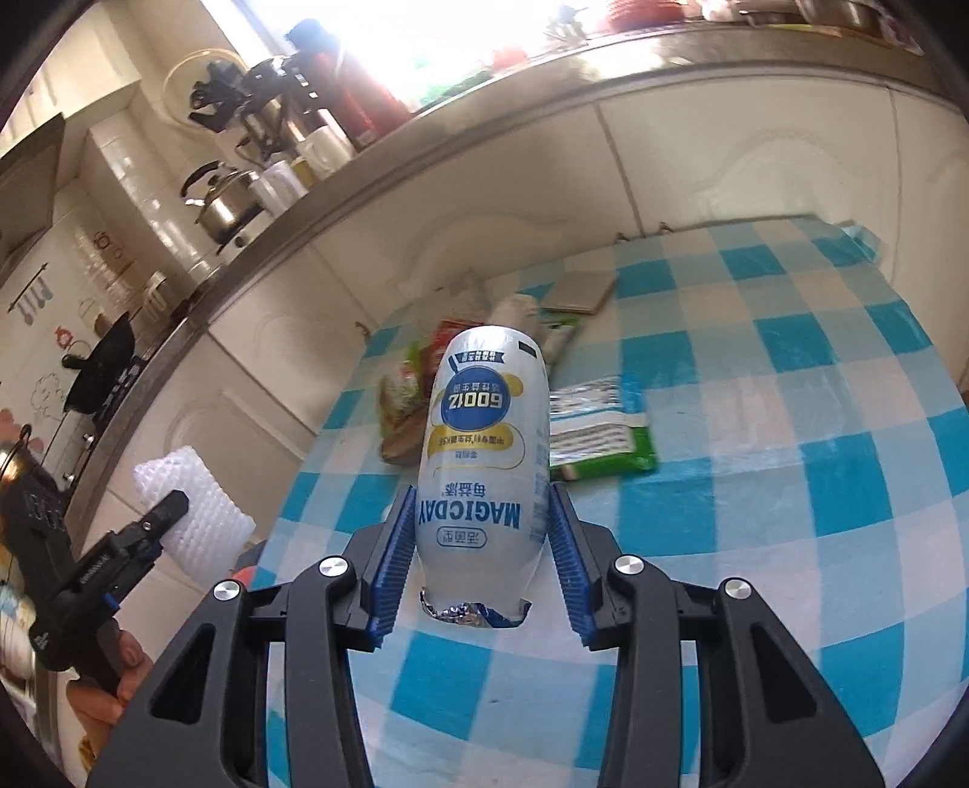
### Across, is the large bottle at (482, 482) bigger than 63 mm?
nope

### From where this photo was taken, how far away is the large bottle at (482, 482)?
102 mm or so.

